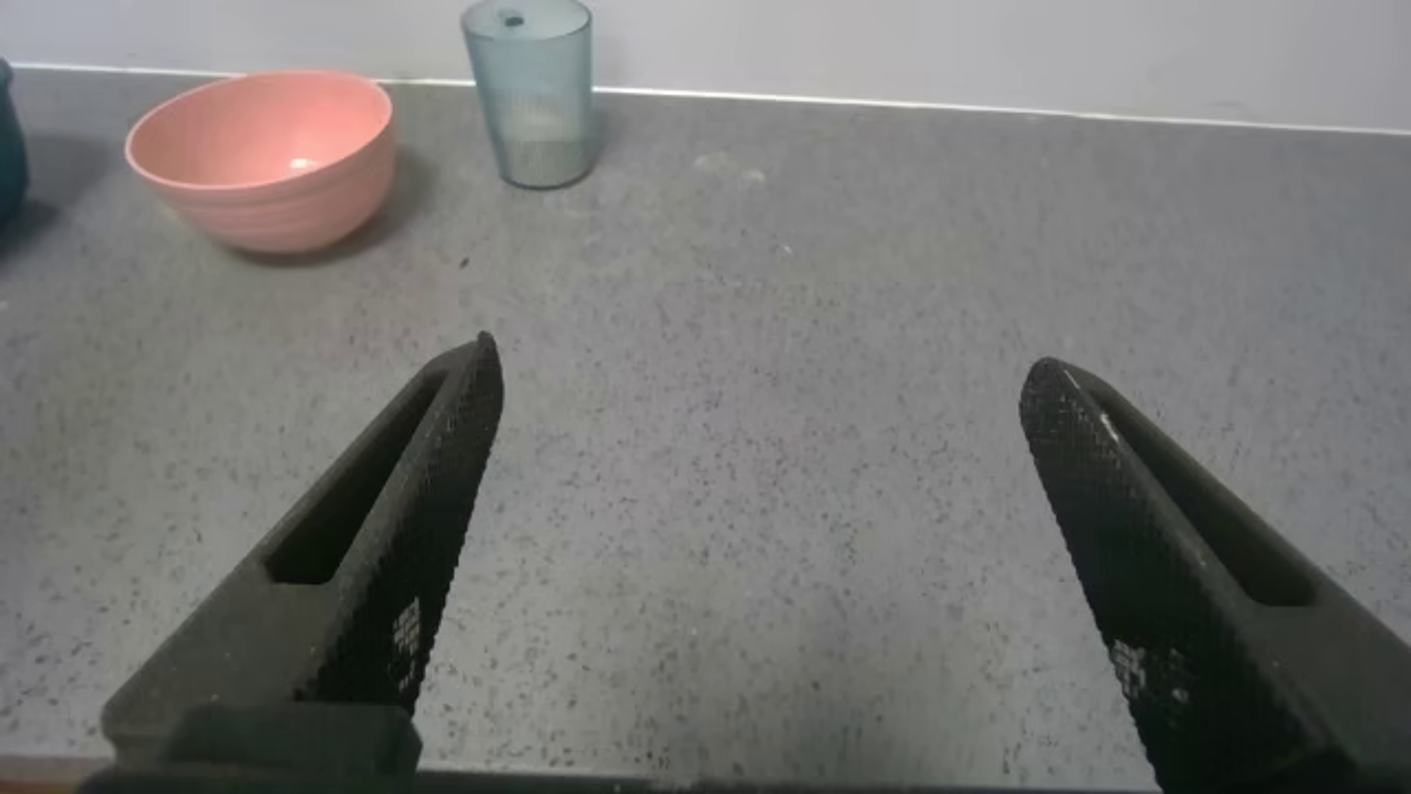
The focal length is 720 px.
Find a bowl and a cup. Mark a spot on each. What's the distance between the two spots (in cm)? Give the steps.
Bowl: at (261, 162), depth ~ 47.9 cm
Cup: at (530, 93), depth ~ 46.8 cm
Gap across the image ~ 18.9 cm
Depth gap = 47.9 - 46.8 = 1.1 cm
Straight-line distance = sqrt(gap across the image**2 + depth gap**2) = sqrt(18.9**2 + 1.1**2) = 18.9 cm
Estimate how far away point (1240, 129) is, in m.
0.630
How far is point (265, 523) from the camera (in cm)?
32.5
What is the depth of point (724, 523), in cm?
33.4
